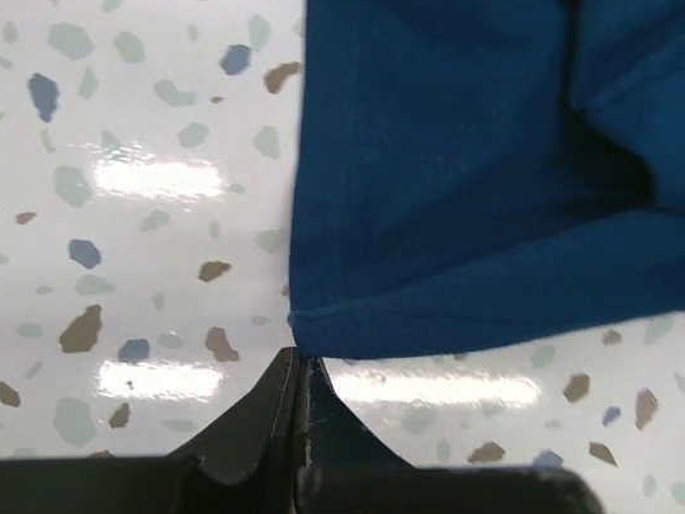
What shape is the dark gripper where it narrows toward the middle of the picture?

Roughly triangular, tapering to a point

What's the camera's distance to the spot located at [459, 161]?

241 mm.

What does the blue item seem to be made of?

It seems to be made of soft woven or knitted fabric.

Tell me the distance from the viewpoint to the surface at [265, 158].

234 mm.

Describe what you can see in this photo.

A piece of blue cloth lies on a glossy white surface speckled with green, brown and blue-grey flecks. A black gripper reaches in from the bottom, with its tip at the lower left corner of the cloth. Bright reflections of light show on the surface.

